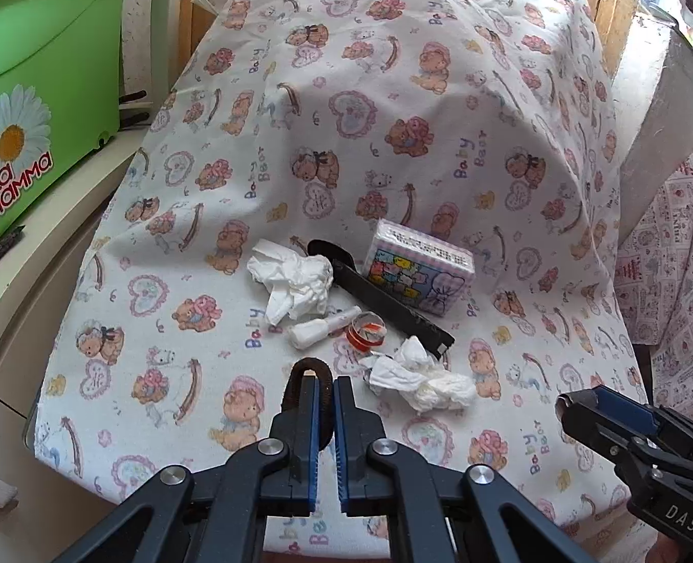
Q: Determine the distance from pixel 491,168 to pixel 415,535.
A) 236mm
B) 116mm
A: A
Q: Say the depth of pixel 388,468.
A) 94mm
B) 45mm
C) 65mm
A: C
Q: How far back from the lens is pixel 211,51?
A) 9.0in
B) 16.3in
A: A
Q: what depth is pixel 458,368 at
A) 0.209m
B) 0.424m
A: A
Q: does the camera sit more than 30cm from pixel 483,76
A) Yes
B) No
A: B
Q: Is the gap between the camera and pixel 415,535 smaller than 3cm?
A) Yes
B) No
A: B
